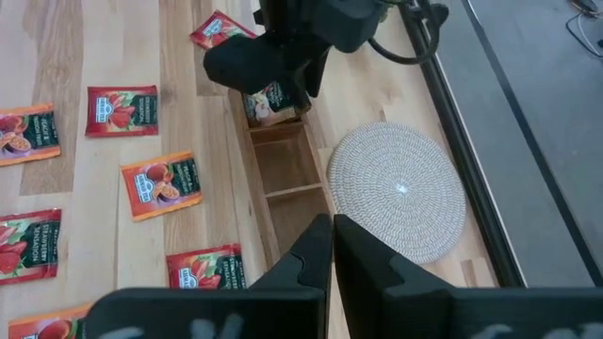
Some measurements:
<question>Hey, if someone wanted to slide the woven disc so it lines up with the gripper, would they push it right or left in the photo?</question>
<answer>left</answer>
<question>Taking the wooden tray located at (277, 180) as reference, does the dark label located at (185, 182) lie to the right or left of it in the picture?</question>
<answer>left</answer>
